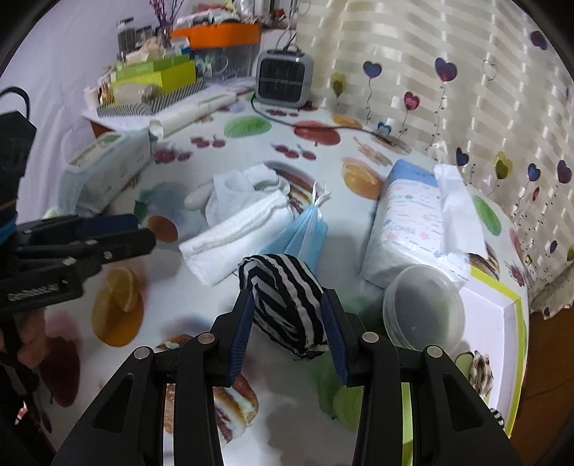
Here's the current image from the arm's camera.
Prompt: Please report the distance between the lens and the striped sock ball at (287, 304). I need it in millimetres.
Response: 123 millimetres from the camera.

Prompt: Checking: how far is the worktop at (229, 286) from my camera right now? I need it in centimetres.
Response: Its depth is about 17.7 centimetres.

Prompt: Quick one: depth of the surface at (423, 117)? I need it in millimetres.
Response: 415 millimetres.

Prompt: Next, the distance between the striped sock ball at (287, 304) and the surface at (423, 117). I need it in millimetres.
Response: My estimate is 574 millimetres.

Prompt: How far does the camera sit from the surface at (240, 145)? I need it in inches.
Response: The camera is 12.0 inches from the surface at (240, 145).

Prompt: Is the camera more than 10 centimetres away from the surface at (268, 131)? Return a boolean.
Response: true

